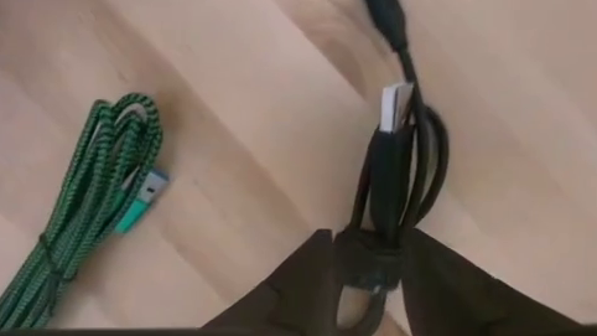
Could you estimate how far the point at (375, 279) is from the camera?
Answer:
5.0 inches
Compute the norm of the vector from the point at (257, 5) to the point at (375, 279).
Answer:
3.9 inches
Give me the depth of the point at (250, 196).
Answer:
5.9 inches
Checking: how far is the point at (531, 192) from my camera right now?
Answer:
5.1 inches
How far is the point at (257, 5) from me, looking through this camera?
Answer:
5.4 inches
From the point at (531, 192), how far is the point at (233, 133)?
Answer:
4.2 inches
